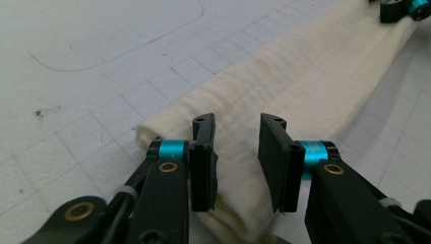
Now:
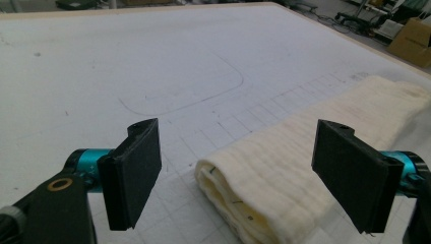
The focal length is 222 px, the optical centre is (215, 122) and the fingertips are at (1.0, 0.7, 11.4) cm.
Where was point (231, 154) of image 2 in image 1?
[179, 112]
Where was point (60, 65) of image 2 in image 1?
out of view
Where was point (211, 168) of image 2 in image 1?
[155, 134]
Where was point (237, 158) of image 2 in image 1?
[186, 116]
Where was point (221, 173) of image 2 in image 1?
[164, 139]
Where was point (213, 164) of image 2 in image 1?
[155, 130]
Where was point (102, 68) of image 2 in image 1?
[2, 14]
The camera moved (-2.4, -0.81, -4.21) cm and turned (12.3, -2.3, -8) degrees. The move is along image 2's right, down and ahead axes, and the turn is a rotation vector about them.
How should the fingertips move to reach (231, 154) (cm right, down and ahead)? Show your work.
Match in image 1: (179, 112)
Lens distortion: small
Corrected for the turn = (179, 112) rotated by (-12.3, 2.3, 8) degrees = (186, 155)
Shift in x = 186 − 231 = -45 px
Pixels from centre = 186 − 215 = -29 px
Depth = (focal length × move right − pixels from centre × move ahead) ÷ shift = (222 × (-2.4) − (-29) × (-4.21)) ÷ (-45) = (-532.8 − 122.09) ÷ (-45) = -654.89 ÷ (-45) = 14.6 cm
Right of the camera = (x − centre x) × depth ÷ focal length = (231 − 215) × 14.6 ÷ 222 = 1.1 cm
Down from the camera = (y − centre y) × depth ÷ focal length = (154 − 122) × 14.6 ÷ 222 = 2.1 cm
Offset = (right, down, depth) − fingertips = (1.1, 2.1, 14.6) − (1.0, 0.7, 11.4) = (0.1, 1.4, 3.2) cm
Between the fingers? no
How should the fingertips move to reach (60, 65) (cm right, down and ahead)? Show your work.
Match in image 1: out of view, so can't triangulate
Depth ≈ 22.0 cm
Right of the camera ≈ -15.6 cm
Down from the camera ≈ -5.7 cm
Offset = (right, down, depth) − fingertips = (-15.6, -5.7, 22.0) − (1.0, 0.7, 11.4) = (-16.6, -6.4, 10.6) cm
Between the fingers? no
